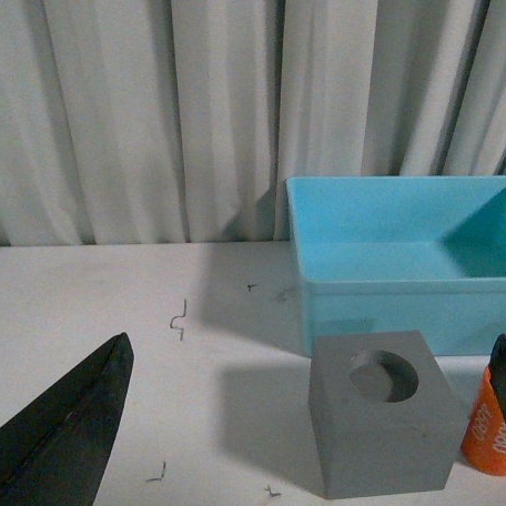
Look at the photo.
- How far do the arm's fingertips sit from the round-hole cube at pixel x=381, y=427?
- 218 mm
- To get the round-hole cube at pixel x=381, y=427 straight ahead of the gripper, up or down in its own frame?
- down
